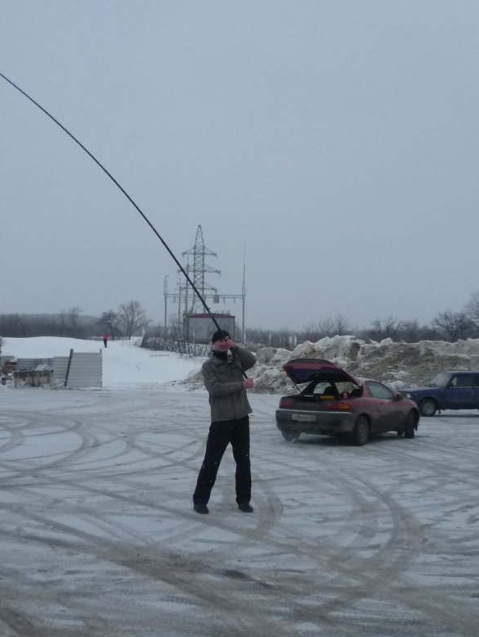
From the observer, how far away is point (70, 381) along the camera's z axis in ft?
115

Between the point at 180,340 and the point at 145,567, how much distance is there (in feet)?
225

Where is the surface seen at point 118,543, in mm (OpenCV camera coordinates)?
(-1135, 2112, 7407)

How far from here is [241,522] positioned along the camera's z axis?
8476mm

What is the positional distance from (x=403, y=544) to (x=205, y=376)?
276 centimetres

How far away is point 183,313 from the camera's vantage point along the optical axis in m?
73.2

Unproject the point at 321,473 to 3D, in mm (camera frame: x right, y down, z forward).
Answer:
(1236, 2359, 12005)

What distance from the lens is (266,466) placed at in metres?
12.6

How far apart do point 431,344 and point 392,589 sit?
119ft

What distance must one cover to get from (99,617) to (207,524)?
304 centimetres

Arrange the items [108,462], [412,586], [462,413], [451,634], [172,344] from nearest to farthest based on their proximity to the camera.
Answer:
[451,634] → [412,586] → [108,462] → [462,413] → [172,344]

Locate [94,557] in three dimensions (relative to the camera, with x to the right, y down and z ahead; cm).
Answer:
(-126, 209, 690)

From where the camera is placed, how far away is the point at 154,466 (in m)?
12.1

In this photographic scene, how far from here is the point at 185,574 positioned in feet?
21.2

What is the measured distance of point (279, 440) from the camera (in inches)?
639

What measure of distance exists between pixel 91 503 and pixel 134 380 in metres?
39.3

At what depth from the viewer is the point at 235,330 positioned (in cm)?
4364

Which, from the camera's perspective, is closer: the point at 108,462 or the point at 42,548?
the point at 42,548

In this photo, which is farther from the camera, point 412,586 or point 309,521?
point 309,521

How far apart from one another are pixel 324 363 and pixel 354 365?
2357 centimetres

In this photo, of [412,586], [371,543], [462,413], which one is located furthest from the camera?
[462,413]

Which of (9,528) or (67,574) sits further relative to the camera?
(9,528)

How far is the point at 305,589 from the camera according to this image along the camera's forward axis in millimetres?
6180
